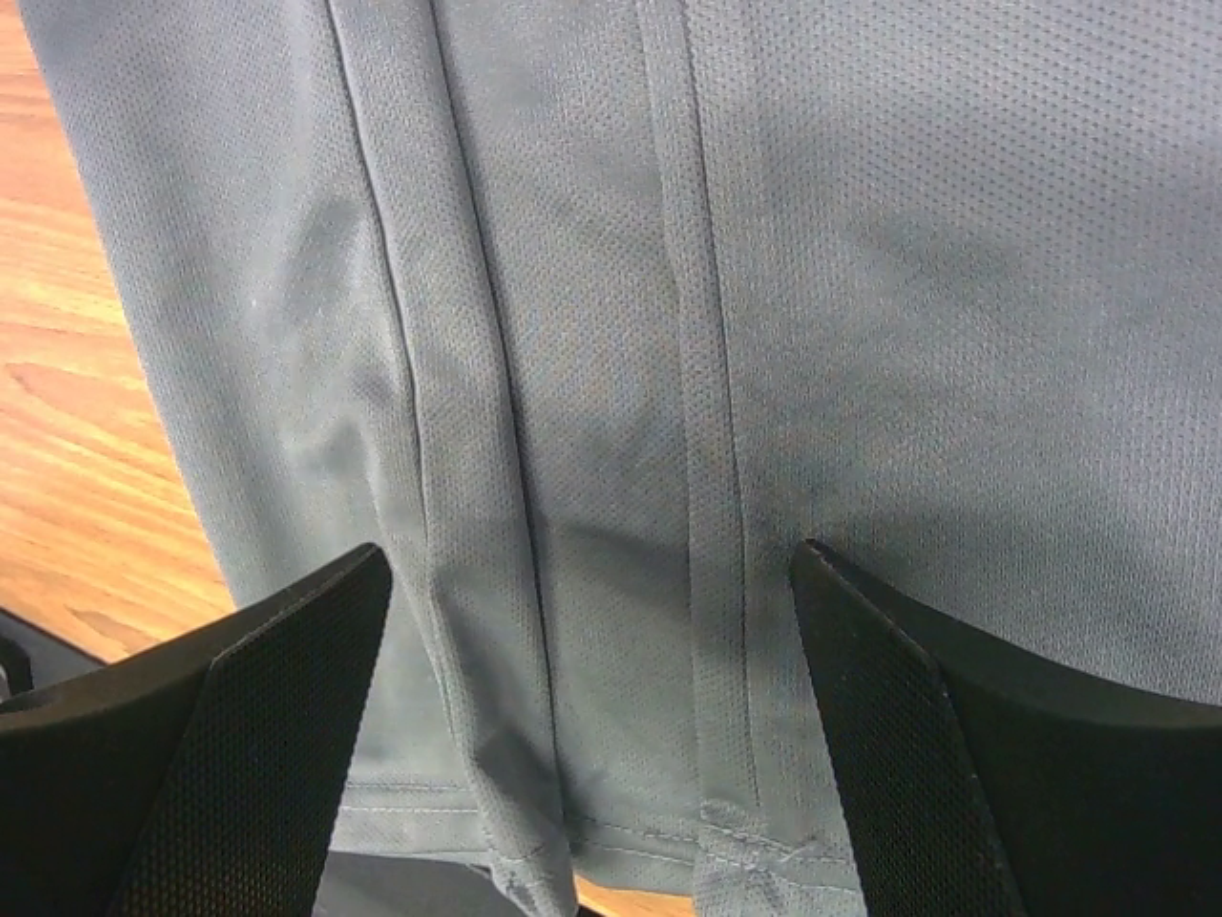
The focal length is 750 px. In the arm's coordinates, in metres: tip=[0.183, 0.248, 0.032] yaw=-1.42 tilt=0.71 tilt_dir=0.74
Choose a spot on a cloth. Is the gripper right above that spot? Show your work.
Cloth: at (592, 304)
Where the gripper would land: (616, 536)
Gap right in the picture: about -0.005 m
Gap up in the picture: about 0.048 m
Picture right, in the arm's axes = (cos(yaw), sin(yaw)) = (cos(-1.42), sin(-1.42)) = (0.150, -0.989)
Picture up, in the arm's axes = (-sin(yaw), cos(yaw)) = (0.989, 0.150)
Move = gap right * picture right + gap up * picture up = -0.005 * (0.150, -0.989) + 0.048 * (0.989, 0.150) = (0.047, 0.012) m
Target = tip + move = (0.183, 0.248) + (0.047, 0.012) = (0.230, 0.260) m
Distance to move = sqrt(0.047^2 + 0.012^2) = 0.049 m
Lined up (within 0.02 m)? 0.049 >= 0.02, so no
